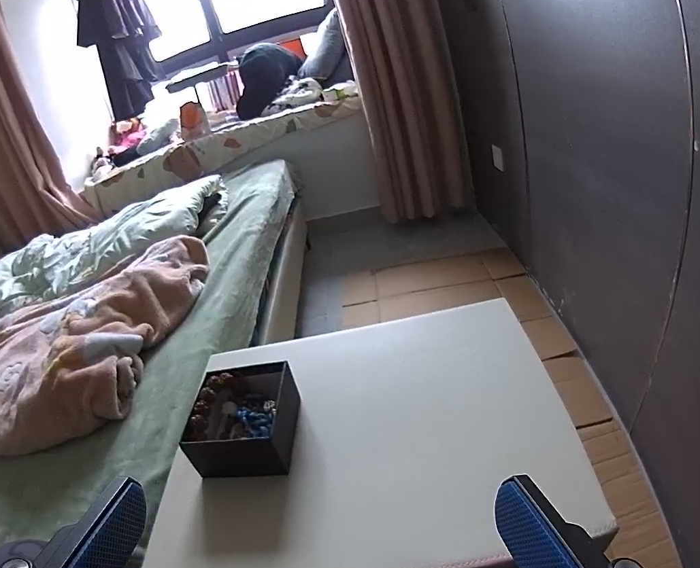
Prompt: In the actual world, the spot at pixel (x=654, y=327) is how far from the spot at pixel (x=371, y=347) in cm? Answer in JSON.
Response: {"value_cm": 56.9}

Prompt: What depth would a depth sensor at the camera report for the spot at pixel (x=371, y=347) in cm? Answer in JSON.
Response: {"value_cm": 52.7}

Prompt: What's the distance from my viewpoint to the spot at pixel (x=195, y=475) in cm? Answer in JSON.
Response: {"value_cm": 39.3}

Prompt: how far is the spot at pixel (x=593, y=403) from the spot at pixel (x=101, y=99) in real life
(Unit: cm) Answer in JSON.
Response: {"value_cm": 301.0}

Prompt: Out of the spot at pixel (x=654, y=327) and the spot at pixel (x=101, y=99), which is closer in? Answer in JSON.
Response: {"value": "spot at pixel (x=654, y=327)"}

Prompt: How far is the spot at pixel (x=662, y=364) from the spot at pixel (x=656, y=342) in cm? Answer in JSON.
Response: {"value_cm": 4.4}

